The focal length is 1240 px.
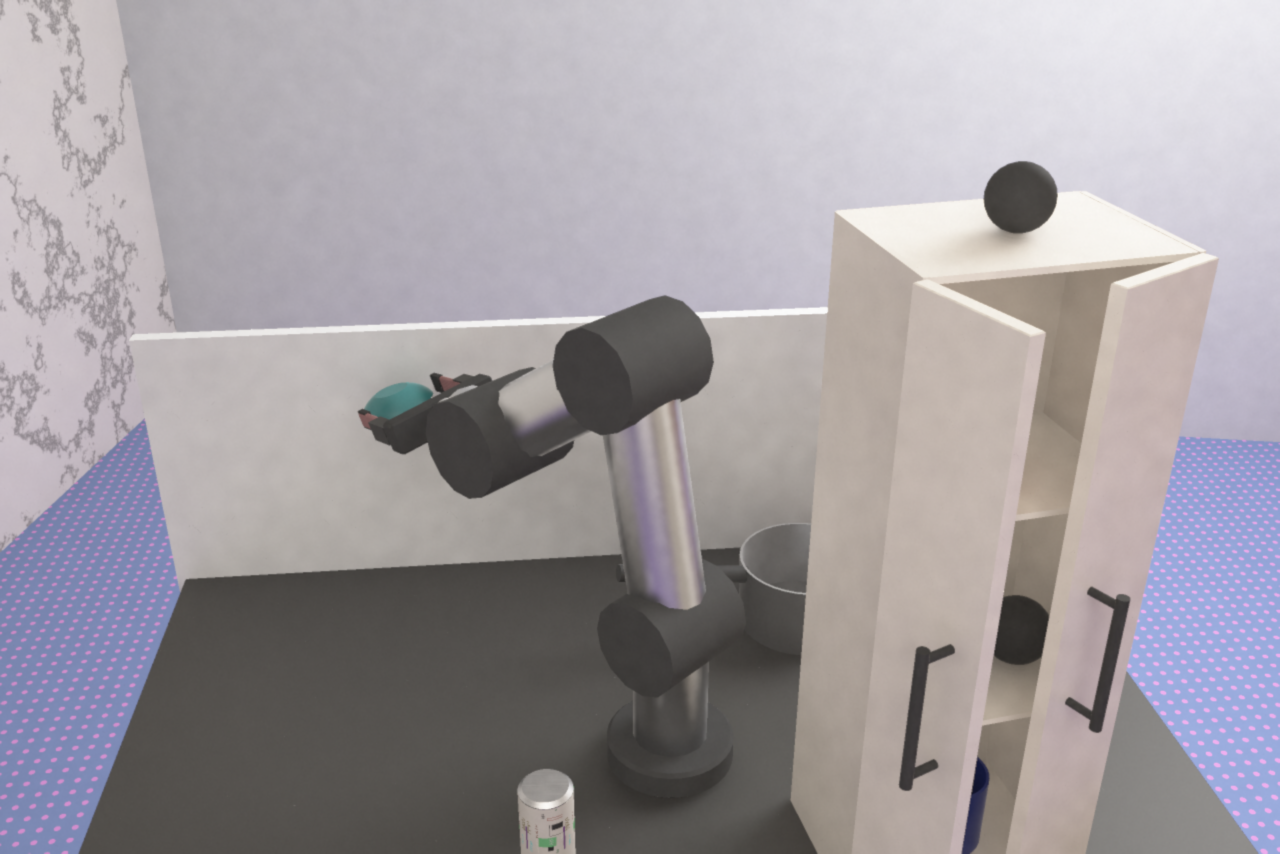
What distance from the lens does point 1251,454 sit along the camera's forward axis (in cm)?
376.5

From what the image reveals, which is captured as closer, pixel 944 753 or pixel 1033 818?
pixel 944 753

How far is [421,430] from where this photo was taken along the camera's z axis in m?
1.424

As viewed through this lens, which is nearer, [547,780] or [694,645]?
[547,780]

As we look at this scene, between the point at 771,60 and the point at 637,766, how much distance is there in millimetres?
2611

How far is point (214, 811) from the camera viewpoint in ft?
4.369

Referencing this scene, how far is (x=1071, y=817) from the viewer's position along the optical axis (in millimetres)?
1176

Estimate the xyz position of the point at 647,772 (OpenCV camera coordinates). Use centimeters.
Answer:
(0.8, 37.3, 133.8)

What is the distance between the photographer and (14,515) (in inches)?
130.83

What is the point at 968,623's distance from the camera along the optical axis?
0.931 m

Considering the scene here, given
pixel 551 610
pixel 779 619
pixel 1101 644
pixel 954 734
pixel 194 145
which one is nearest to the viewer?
pixel 954 734

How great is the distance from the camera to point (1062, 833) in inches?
46.35

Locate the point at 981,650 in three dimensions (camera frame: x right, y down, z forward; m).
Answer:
(0.255, 0.167, 0.925)

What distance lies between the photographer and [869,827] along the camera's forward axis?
1.117m

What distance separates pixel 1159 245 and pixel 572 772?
827 millimetres

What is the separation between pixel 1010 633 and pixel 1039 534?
120 millimetres

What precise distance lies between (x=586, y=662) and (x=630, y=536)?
35.9cm

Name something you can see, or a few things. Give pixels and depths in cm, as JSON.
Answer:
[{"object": "bowl", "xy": [397, 399], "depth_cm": 153.6}]
